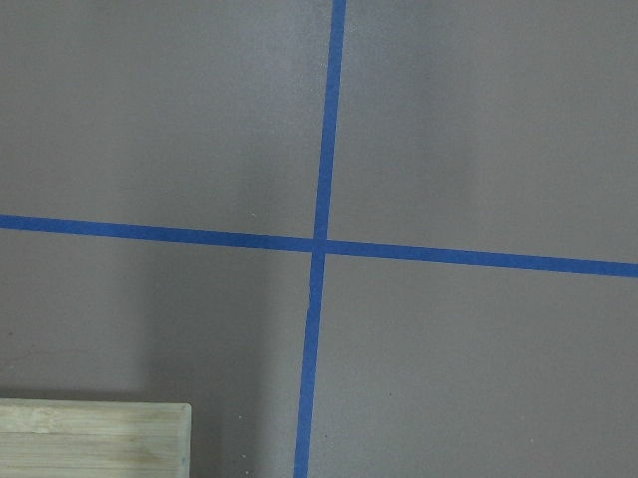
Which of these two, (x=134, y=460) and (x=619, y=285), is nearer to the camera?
(x=134, y=460)

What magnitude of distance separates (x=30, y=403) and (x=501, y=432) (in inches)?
13.21

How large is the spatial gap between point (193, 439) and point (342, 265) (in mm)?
166

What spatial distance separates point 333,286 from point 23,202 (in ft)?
0.780

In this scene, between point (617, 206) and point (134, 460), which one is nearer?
point (134, 460)

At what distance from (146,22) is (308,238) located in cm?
20.4

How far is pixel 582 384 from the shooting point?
337 mm

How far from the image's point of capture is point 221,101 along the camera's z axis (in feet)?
1.127

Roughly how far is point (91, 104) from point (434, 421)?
0.346 m

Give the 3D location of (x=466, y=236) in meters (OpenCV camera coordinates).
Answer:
(0.109, -0.001, 0.341)

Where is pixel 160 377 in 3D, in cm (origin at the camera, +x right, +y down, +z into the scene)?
(-11.5, 10.3, 33.5)

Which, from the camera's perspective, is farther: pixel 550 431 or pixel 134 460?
pixel 550 431

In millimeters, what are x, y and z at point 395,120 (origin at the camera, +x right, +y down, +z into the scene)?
(57, -87, 344)

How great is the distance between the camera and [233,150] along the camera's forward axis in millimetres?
342

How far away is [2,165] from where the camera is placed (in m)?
0.340

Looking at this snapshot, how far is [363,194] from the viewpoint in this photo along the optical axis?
1.120 feet

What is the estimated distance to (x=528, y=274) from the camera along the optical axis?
0.340 metres

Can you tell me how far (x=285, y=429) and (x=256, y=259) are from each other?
0.126m

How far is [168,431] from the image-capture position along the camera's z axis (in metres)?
0.316

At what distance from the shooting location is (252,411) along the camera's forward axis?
33.4 cm

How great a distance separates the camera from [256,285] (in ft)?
1.110
